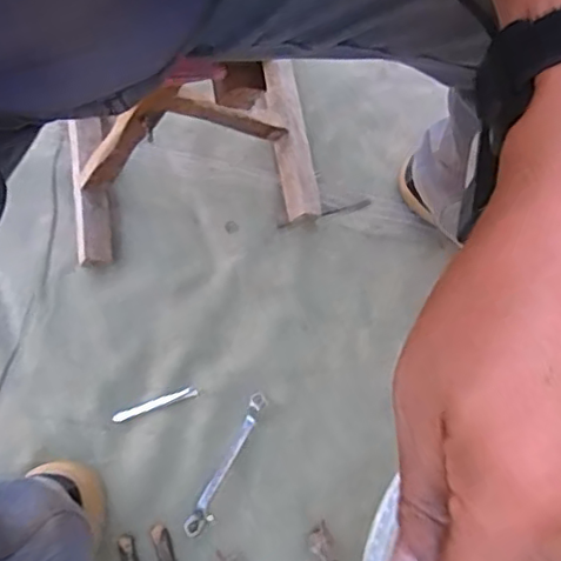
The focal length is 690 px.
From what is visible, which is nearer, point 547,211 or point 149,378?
point 547,211

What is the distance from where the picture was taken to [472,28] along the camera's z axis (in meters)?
0.32

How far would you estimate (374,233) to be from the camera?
754 mm

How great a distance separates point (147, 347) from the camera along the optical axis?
0.75 m

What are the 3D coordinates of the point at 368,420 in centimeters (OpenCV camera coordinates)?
(9.0, 13.6, 69.3)

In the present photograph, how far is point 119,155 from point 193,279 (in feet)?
0.50

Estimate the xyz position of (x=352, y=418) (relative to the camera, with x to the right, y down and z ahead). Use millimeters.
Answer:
(74, 134, 698)

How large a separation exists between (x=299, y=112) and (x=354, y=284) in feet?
0.69

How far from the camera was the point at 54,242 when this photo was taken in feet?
2.58

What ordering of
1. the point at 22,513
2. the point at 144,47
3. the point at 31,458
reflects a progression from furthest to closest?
the point at 31,458
the point at 22,513
the point at 144,47

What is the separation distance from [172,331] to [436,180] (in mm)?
320

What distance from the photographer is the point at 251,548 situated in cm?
67.6

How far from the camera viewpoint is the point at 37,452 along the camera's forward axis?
0.73 meters

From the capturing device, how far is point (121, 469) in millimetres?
714

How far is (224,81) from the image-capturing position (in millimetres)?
492

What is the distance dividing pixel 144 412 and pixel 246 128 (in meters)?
0.31

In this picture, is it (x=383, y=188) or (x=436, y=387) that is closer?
(x=436, y=387)

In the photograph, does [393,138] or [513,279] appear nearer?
[513,279]

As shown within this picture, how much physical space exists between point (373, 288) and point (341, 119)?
208 millimetres

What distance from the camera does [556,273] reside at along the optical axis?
181 millimetres

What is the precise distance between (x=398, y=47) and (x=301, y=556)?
1.587 feet

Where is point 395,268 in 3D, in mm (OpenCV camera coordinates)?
(126, -14, 735)

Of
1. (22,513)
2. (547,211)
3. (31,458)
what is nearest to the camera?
(547,211)
